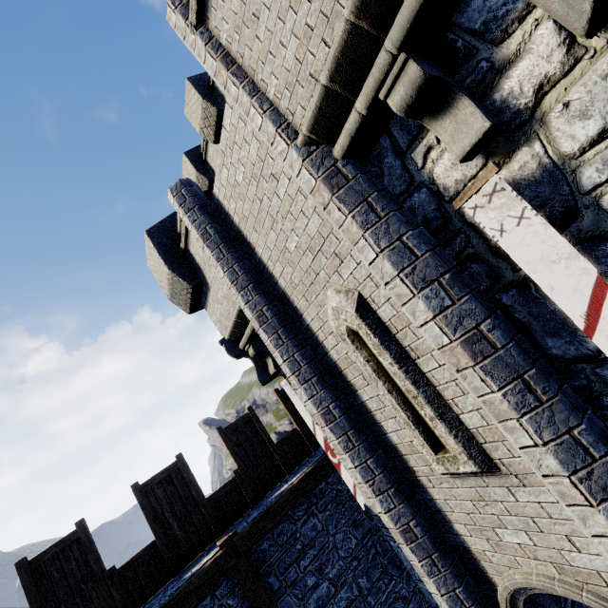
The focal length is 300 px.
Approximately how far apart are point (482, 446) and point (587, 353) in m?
1.59

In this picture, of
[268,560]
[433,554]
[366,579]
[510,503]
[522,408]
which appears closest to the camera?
[522,408]

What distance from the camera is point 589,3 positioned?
4.96ft

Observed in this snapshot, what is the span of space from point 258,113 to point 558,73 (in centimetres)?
255

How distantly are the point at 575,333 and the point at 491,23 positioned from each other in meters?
2.33

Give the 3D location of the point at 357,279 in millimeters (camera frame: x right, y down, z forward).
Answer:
(681, -307, 3857)

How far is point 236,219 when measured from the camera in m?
5.59

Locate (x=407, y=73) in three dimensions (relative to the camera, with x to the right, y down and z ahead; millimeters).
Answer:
(761, -1701, 2244)

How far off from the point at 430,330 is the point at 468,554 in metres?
3.84

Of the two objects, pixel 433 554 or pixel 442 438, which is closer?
pixel 442 438

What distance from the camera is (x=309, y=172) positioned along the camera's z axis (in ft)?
9.96

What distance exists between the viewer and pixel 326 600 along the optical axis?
6191 mm

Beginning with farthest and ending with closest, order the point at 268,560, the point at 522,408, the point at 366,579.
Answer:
the point at 366,579, the point at 268,560, the point at 522,408

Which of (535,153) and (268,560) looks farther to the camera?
(268,560)

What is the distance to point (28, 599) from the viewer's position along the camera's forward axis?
545 centimetres

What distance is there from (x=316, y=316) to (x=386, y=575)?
6.39 meters

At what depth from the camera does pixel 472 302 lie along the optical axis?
2514 mm

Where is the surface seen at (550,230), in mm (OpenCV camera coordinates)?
(1655, -494, 2041)

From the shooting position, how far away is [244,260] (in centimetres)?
559

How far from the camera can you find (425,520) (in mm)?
4434

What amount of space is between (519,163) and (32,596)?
9612 mm

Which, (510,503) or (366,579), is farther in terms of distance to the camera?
(366,579)

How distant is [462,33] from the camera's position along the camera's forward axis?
7.24 feet
